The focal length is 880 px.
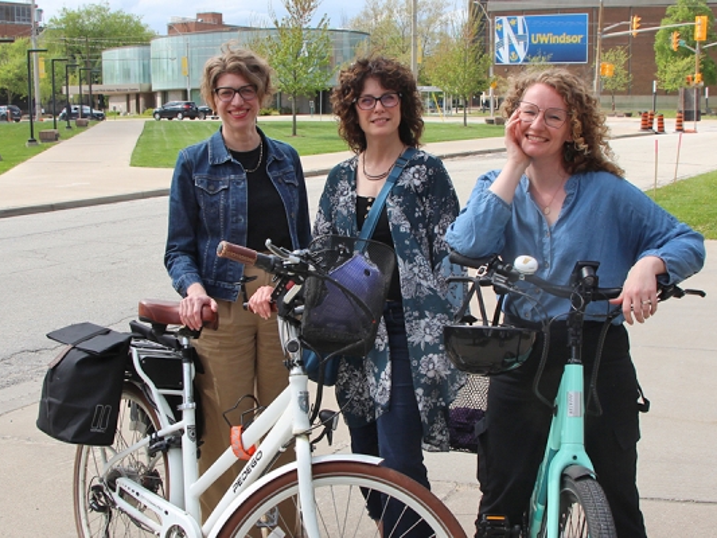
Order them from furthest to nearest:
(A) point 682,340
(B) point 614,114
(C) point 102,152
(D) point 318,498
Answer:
(B) point 614,114 → (C) point 102,152 → (A) point 682,340 → (D) point 318,498

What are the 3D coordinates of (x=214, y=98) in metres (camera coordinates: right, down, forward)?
(-0.57, -0.67, 3.48)

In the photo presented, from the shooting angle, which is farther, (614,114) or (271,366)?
(614,114)

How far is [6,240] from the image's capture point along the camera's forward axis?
1284 centimetres

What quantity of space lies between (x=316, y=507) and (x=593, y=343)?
0.96 metres

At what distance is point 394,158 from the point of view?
129 inches

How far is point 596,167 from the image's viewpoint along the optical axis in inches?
108

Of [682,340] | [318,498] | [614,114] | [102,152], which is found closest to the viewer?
[318,498]

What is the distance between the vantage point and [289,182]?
11.5 feet

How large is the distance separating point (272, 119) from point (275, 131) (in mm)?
18406

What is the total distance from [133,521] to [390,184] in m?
1.55

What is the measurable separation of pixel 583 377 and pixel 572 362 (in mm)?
91

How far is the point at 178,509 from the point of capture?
3.02 metres

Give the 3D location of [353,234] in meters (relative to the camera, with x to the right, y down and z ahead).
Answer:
(-0.02, -0.12, 3.15)

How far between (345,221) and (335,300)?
0.71m

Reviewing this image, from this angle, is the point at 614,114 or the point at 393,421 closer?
the point at 393,421

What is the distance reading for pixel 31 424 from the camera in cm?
529

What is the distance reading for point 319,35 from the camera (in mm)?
38513

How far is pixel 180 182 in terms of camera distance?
135 inches

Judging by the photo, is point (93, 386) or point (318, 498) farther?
point (93, 386)

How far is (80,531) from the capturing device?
11.7 feet

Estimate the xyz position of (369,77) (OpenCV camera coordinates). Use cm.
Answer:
(4, -70, 324)

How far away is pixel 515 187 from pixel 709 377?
12.6 feet
